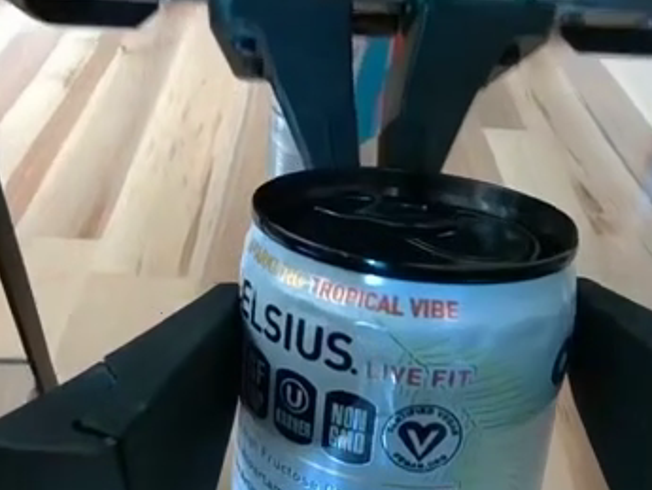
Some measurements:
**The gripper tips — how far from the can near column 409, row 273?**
From the end effector fingertips to the can near column 409, row 273 it is 32 millimetres.

